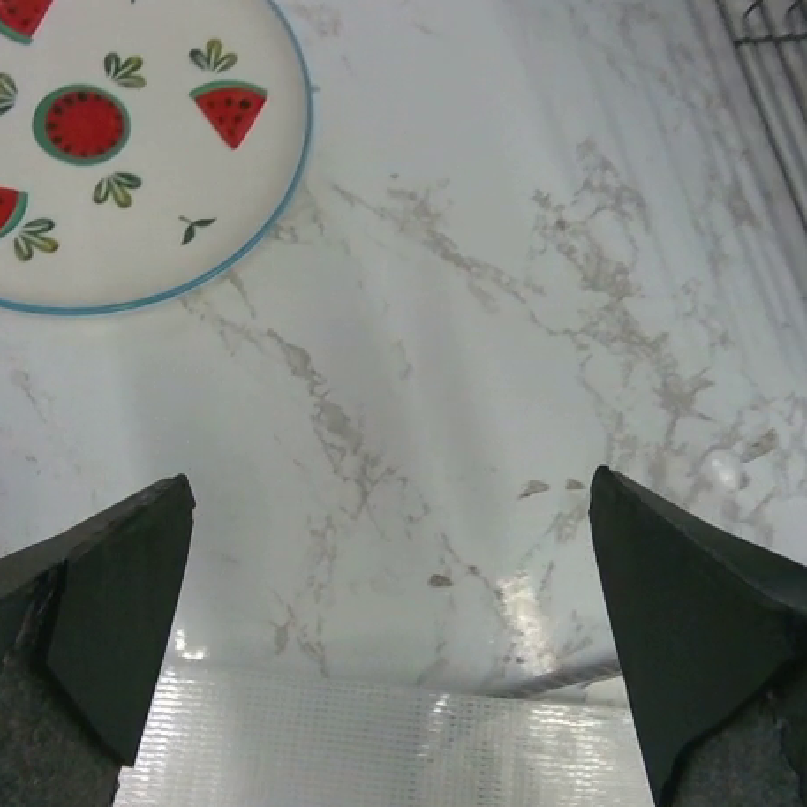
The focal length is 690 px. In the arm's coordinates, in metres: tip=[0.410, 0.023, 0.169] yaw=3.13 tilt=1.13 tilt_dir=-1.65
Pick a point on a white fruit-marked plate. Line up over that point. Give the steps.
White fruit-marked plate: at (59, 145)
Going straight down, the gripper lands at: (341, 536)
Offset right in the image ≈ -0.132 m
Offset up in the image ≈ 0.173 m
Image right, in the arm's axes = (cos(yaw), sin(yaw)) = (cos(3.13), sin(3.13)) = (-1.000, 0.012)
Image up, in the arm's axes = (-sin(yaw), cos(yaw)) = (-0.012, -1.000)
Move = offset right × image right + offset up × image up = -0.132 × (-1.000, 0.012) + 0.173 × (-0.012, -1.000) = (0.130, -0.175) m
Goal = tip + move = (0.410, 0.023) + (0.130, -0.175) = (0.540, -0.152) m
Length of the move = √(0.130² + (-0.175)²) = 0.218 m
Lined up already (within 0.02 m)? 0.218 ≥ 0.02, so no
